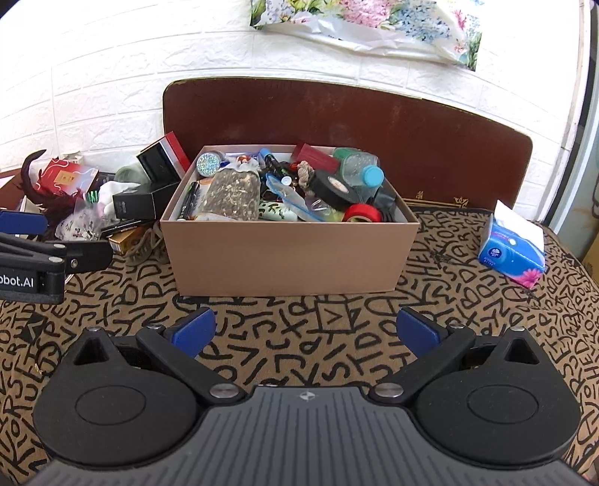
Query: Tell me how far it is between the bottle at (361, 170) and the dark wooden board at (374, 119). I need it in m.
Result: 0.159 meters
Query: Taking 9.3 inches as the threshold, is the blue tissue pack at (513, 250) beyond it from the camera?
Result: Yes
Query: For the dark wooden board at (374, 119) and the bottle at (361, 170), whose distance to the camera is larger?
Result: The dark wooden board
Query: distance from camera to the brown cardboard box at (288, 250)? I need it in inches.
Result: 12.3 inches
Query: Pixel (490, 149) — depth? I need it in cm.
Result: 52.6 centimeters
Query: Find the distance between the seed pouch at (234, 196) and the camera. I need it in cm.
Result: 30.6 centimeters
